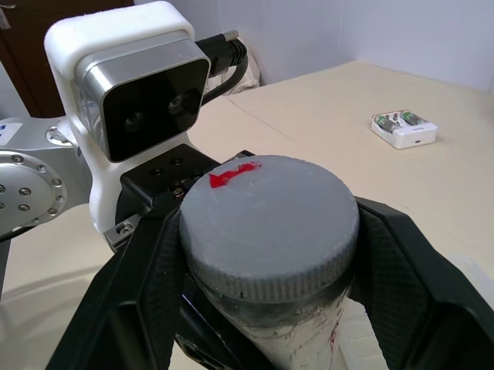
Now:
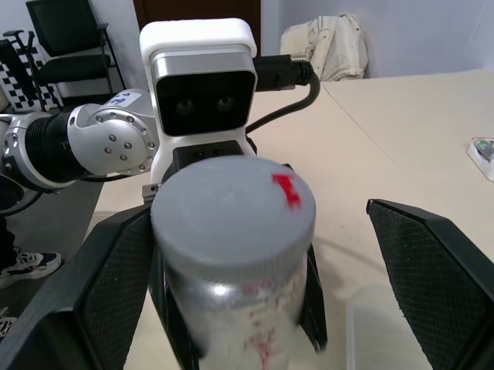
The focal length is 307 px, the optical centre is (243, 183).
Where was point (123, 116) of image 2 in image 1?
[6, 157]
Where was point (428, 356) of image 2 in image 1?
on the gripper
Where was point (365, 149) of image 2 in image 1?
[285, 147]
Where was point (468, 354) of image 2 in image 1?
on the gripper
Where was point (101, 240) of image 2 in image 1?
on the gripper
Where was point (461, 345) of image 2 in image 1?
on the gripper
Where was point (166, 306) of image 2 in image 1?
on the gripper
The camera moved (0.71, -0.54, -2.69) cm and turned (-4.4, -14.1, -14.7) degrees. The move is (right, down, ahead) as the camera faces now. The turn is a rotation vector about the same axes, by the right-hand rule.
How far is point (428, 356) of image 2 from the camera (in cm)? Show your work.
Match in image 1: it moves with the camera, so can't triangulate
Depth ≈ 7.2 cm
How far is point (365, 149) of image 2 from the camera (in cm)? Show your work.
Match in image 1: (285, 147)
Lens distortion: small
Corrected for the turn = (285, 147) rotated by (4.4, 14.1, 14.7) degrees = (378, 143)
Shift in x = 378 − 365 = 13 px
Pixels from centre = 378 − 243 = 135 px
Depth = (focal length × move right − pixels from centre × move ahead) / shift = (307 × 0.71 − 135 × (-2.69)) / 13 = (217.97 − (-363.15)) / 13 = 581.12 / 13 = 44.7 cm
